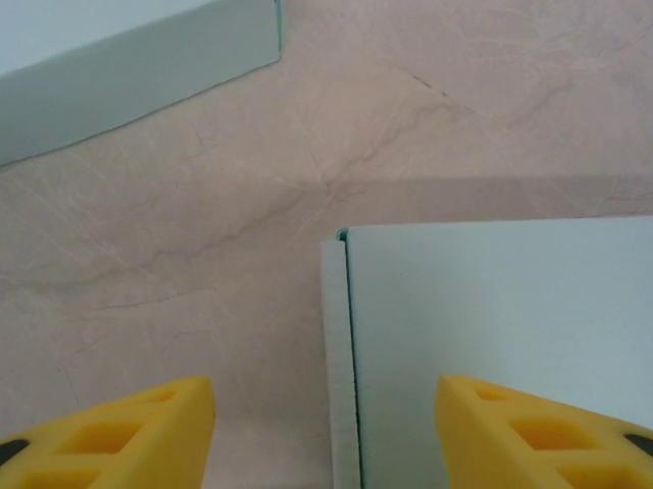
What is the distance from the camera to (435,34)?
0.185 metres

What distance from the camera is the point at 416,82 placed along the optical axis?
0.583 ft

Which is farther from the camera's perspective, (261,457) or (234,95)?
(234,95)

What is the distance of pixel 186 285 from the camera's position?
0.494 feet

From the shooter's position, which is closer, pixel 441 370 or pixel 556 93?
pixel 441 370

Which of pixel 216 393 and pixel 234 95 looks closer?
pixel 216 393

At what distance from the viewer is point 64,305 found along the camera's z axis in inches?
5.78

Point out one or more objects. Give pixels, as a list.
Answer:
- narrow edge strip (334, 357)

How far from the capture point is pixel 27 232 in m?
0.153

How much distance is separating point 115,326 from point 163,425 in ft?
0.301

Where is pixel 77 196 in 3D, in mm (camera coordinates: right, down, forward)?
(-97, -20, 157)

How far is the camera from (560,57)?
7.27 inches

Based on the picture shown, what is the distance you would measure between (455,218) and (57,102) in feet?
0.510

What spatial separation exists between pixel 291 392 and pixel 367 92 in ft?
0.420

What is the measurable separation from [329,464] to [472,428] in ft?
0.267

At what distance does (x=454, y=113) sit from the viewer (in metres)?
0.174

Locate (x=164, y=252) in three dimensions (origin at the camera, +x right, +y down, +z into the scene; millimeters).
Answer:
(-60, 2, 153)

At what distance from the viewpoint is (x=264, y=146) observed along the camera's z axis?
167mm
